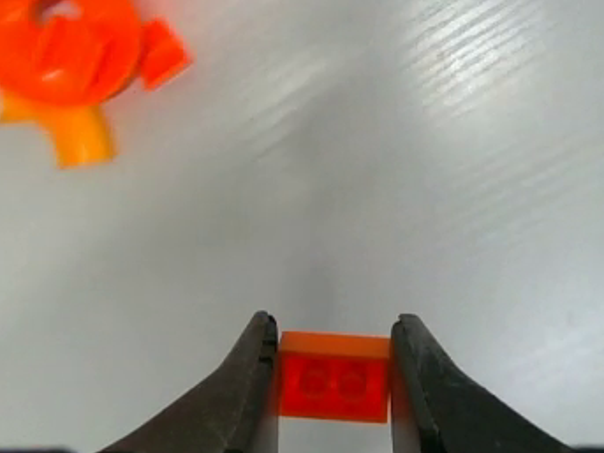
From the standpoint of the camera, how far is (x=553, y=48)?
20.2 cm

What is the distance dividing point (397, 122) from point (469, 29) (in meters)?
0.035

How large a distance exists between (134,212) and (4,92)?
51 millimetres

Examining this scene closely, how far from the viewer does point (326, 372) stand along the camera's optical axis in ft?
0.448

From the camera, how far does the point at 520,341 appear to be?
0.222 m

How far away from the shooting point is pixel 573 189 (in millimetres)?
210

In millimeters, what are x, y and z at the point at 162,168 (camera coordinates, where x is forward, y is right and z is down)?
(220, -43, -18)

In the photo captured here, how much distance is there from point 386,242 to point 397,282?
0.014 metres

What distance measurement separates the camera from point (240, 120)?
21.5cm

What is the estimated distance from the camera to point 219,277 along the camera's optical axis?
0.227 meters

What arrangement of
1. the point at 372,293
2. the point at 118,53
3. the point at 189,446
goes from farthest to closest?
the point at 372,293 → the point at 118,53 → the point at 189,446

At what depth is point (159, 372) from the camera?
23.6 centimetres

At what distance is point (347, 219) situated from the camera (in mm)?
219

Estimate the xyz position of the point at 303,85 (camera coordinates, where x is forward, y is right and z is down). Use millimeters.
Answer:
(211, 1, -43)

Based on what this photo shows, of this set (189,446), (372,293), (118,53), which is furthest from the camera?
(372,293)

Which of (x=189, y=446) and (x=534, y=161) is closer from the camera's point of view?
(x=189, y=446)

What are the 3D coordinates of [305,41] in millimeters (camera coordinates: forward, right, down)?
(208, 1, -56)

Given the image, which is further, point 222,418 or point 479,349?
point 479,349

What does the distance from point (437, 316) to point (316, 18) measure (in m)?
0.101

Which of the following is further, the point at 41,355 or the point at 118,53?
the point at 41,355

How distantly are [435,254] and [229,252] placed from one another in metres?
0.066

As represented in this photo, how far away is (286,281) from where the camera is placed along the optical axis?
225 mm

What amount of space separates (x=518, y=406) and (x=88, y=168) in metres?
0.160
